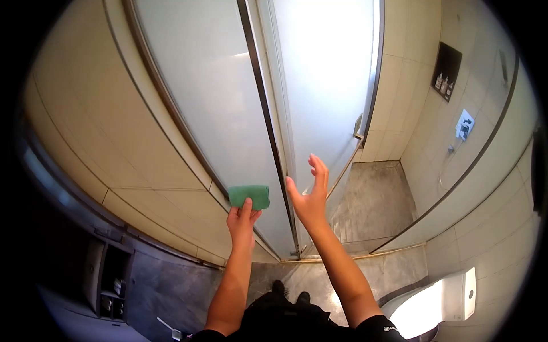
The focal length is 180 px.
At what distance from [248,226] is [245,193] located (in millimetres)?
81

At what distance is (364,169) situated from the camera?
73.04 inches

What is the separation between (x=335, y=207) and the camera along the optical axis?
1.575 meters

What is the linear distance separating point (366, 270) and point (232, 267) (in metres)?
1.398

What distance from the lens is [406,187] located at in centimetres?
153.0

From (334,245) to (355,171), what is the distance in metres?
1.729

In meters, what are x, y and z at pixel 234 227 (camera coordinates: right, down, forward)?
(-0.101, 0.131, 0.397)

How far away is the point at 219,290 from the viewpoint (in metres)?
0.342

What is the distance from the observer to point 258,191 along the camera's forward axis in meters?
0.411

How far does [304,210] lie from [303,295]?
4.064 feet

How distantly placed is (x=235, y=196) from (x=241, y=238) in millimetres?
102

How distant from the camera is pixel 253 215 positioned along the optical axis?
0.448 meters

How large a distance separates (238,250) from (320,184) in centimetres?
23.4

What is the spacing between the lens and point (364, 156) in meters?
1.794

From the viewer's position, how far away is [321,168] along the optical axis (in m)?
0.346

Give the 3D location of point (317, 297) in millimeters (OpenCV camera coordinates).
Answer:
(341, 1059, 1175)

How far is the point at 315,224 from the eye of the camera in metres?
0.349

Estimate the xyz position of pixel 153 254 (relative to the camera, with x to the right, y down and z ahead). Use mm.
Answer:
(-1264, 838, 1303)
